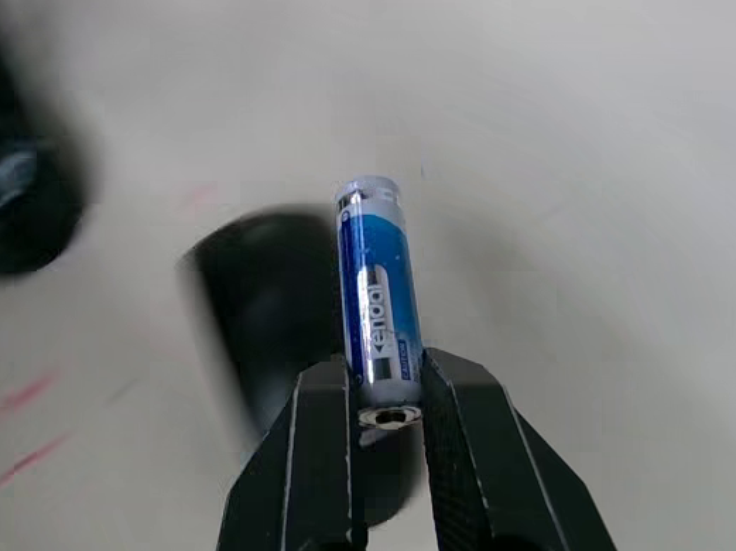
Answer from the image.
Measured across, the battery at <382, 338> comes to 1.4 centimeters.
